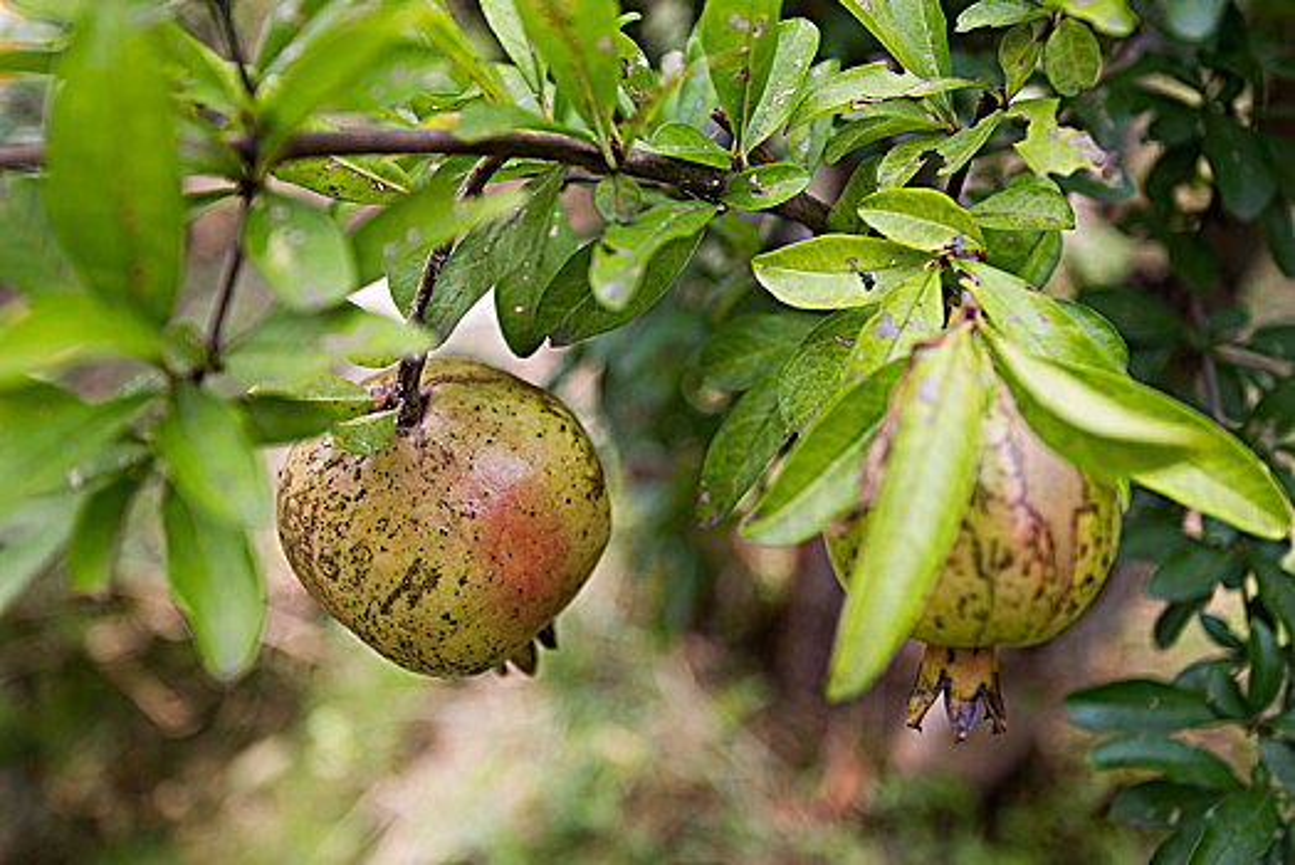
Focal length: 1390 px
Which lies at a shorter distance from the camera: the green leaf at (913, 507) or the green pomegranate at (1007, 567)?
green leaf
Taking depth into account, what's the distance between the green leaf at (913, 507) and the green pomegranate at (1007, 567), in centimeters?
5.1
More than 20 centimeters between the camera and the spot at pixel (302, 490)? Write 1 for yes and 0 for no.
1
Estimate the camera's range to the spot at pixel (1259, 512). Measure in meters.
0.245
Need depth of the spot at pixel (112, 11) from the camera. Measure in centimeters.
20.7
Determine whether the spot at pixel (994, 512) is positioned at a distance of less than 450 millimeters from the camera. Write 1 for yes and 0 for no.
1
